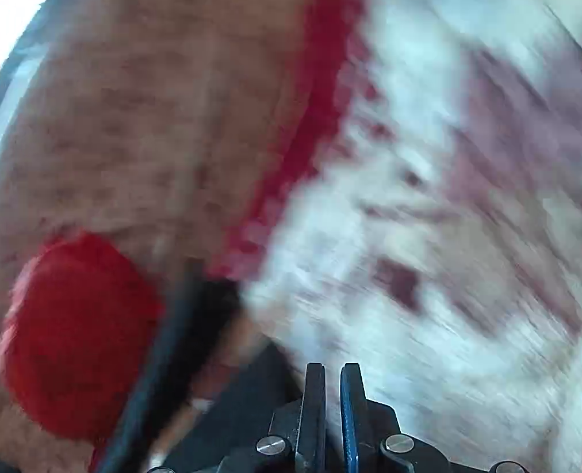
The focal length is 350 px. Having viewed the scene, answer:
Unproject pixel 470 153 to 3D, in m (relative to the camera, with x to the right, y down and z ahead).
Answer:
(0.087, -0.043, 0.156)

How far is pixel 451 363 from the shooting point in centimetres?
11.3

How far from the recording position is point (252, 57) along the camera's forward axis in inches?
18.64

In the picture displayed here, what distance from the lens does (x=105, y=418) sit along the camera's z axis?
1.557 feet

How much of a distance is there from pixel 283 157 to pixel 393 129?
5.90 inches

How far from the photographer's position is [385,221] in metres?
0.176

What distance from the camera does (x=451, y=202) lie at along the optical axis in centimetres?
15.1

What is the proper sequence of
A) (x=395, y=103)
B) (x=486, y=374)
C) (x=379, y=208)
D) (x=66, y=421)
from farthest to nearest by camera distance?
(x=66, y=421) → (x=395, y=103) → (x=379, y=208) → (x=486, y=374)

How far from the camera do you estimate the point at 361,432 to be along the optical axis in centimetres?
7.9

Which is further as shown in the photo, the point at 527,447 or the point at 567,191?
the point at 567,191

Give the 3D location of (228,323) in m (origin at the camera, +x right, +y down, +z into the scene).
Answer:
(-0.049, 0.065, 0.263)

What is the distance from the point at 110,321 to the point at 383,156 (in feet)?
1.440

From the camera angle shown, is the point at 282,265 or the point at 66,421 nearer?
the point at 282,265

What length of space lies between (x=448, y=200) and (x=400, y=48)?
113 mm

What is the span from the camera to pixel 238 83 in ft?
1.574

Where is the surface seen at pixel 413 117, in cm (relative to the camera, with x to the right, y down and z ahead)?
(7.4, -7.5, 20.1)

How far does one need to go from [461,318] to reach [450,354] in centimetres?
1.4

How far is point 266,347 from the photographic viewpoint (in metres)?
0.214

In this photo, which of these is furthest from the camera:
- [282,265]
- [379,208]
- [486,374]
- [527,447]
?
[282,265]

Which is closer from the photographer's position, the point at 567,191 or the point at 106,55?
the point at 567,191

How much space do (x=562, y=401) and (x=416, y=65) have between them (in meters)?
0.188

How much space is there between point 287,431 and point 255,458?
0.76 inches

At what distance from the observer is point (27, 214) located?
1.755ft
